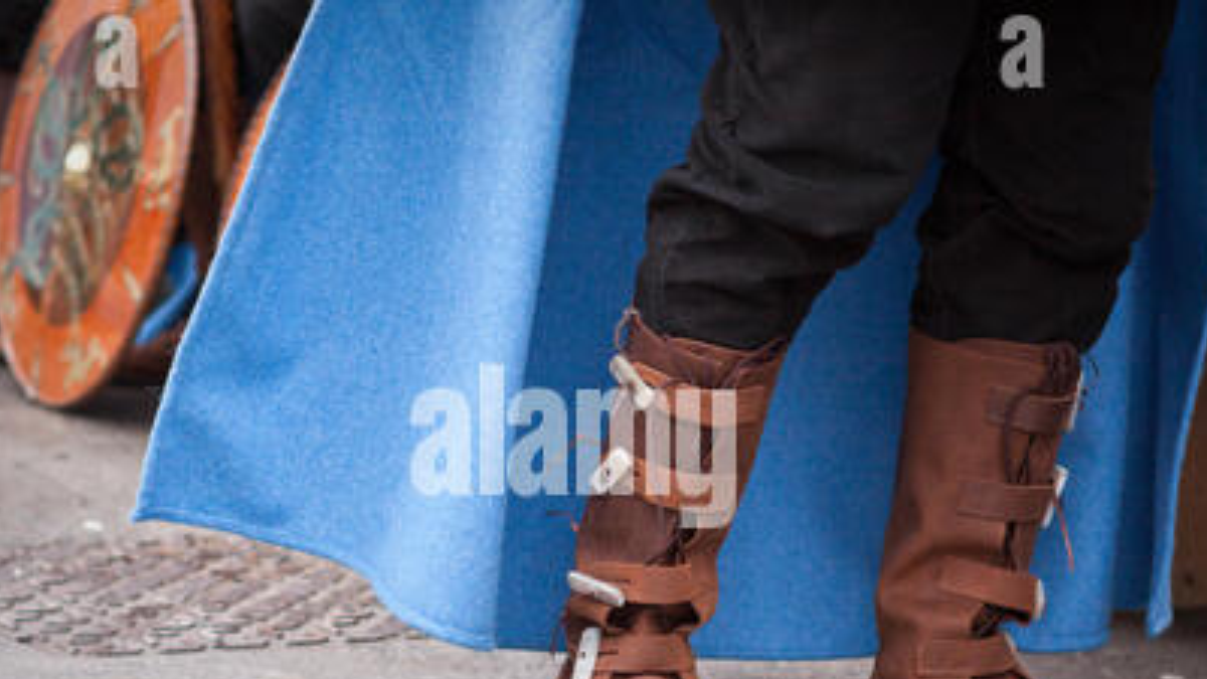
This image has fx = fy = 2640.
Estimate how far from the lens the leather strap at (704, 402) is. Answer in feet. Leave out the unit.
6.1
